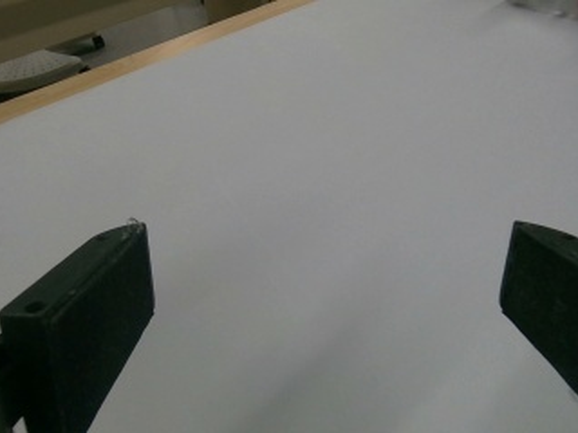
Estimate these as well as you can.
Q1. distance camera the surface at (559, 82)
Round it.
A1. Roughly 29 centimetres.

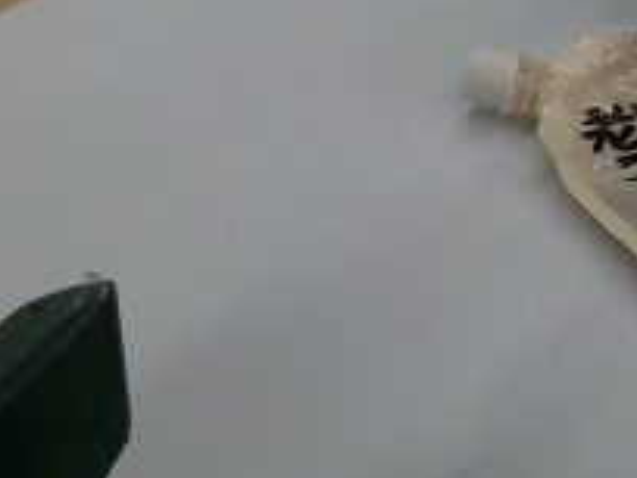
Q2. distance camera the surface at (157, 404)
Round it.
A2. Roughly 19 centimetres.

